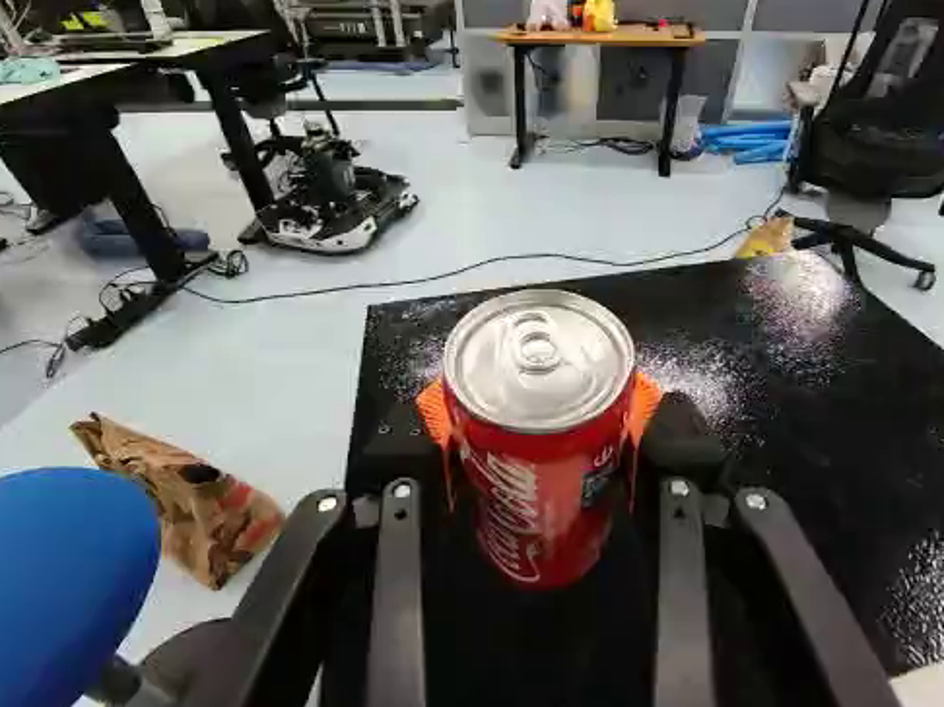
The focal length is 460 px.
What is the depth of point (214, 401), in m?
1.350
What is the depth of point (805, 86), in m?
1.820
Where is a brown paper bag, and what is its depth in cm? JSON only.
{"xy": [218, 521], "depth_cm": 88.3}
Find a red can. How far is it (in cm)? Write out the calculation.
Pixel: (539, 358)
Edge pixels: (455, 438), (622, 438)
Apparent span = 622 - 455 = 167 px
Physical span ≈ 5.1 cm
Distance from the camera = focal length · physical span / apparent span = 460 · 5.1 / 167 = 14.0 cm
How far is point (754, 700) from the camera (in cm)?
20.2
